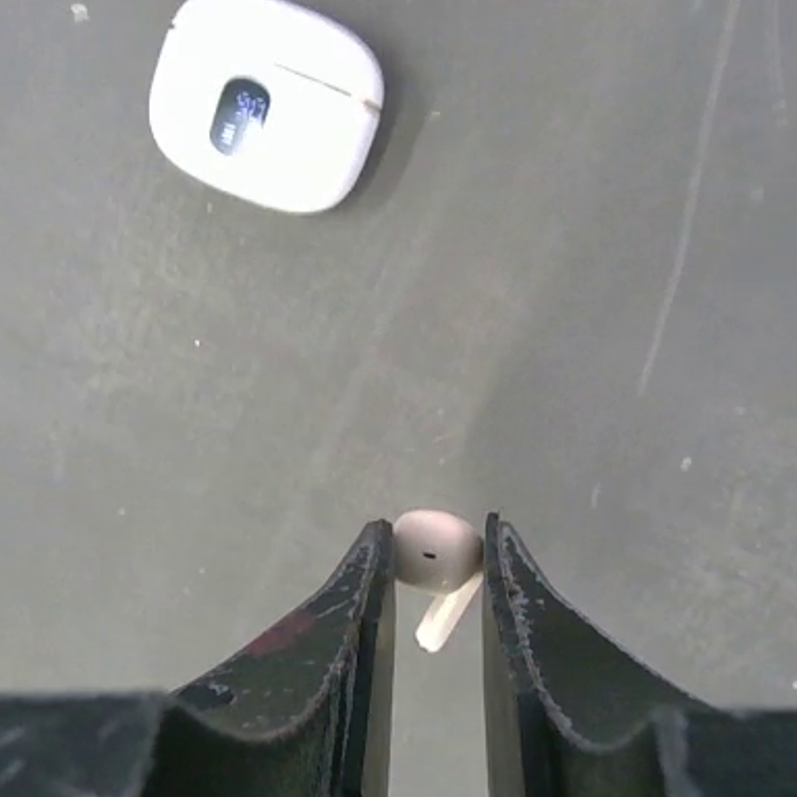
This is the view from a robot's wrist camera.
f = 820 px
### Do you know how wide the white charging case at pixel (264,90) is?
around 5.3 cm

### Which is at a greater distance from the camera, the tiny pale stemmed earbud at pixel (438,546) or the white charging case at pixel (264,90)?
the white charging case

